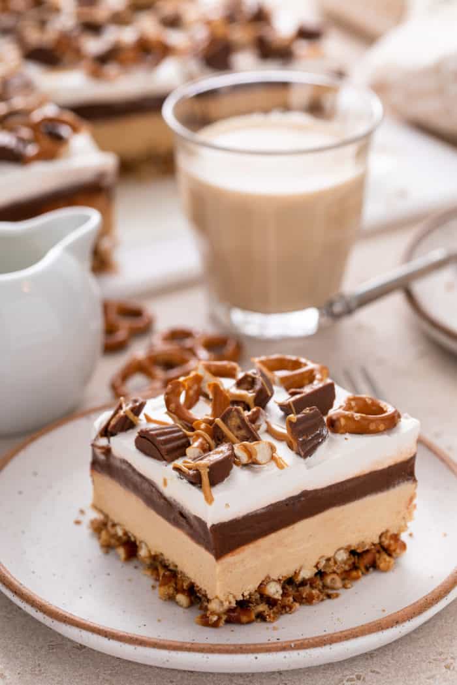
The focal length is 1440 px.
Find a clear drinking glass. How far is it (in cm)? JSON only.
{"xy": [272, 189], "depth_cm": 50.1}
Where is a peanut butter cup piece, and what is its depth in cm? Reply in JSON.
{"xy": [310, 398], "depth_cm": 39.0}
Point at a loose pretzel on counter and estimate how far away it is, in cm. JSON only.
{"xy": [200, 344], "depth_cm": 50.8}
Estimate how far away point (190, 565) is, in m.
0.384
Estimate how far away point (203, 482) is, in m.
0.366
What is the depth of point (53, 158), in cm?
57.1
